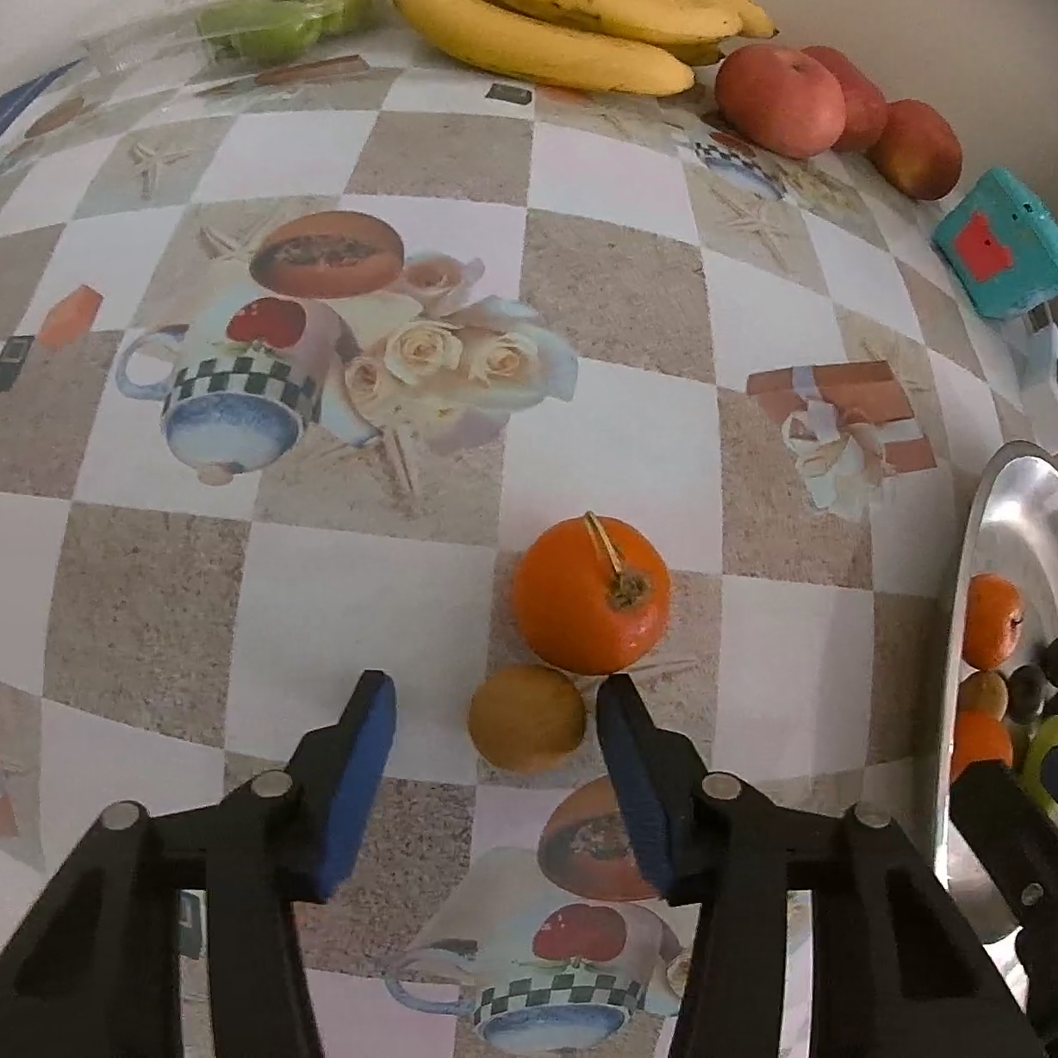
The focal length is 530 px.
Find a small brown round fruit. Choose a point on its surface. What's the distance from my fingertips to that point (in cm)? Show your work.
Where the fingertips would meet: pixel (489, 682), depth ≈ 13.1 cm
Small brown round fruit: pixel (525, 718), depth ≈ 10.9 cm
Forward = object depth - fingertip depth = 10.9 - 13.1 = -2.2 cm
Right of the fingertips ≈ 0.8 cm
Down from the fingertips ≈ 0.2 cm
Distance = √(forward² + right² + down²) = √((-2.2)² + 0.8² + 0.2²) = 2.3 cm
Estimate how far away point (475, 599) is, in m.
0.133
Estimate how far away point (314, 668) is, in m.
0.125
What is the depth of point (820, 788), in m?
0.132
